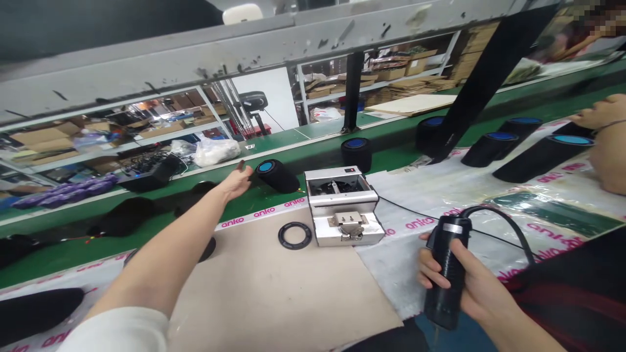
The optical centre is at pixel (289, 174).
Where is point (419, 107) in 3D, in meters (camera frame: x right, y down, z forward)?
(0.728, -0.501, 0.859)

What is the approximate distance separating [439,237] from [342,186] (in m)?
0.199

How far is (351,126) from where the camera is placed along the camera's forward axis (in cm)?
78.6

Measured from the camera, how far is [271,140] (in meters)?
1.184

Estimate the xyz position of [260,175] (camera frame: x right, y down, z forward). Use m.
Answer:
(-0.082, 0.007, 0.435)

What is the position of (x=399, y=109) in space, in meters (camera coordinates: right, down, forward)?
(0.661, -0.519, 0.920)

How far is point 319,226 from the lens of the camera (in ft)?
1.001

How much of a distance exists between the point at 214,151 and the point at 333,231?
0.729 meters

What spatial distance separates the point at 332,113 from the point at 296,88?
0.582 m

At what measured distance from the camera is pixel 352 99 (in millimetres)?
672

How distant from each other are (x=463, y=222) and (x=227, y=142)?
34.93 inches

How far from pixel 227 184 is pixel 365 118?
982 mm

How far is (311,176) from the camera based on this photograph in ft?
1.157

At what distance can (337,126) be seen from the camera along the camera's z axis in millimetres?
932

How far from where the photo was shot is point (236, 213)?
1.894ft

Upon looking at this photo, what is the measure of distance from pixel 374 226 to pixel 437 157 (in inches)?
15.42

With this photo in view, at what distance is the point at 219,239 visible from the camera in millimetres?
402

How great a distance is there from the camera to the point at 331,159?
2.023 feet
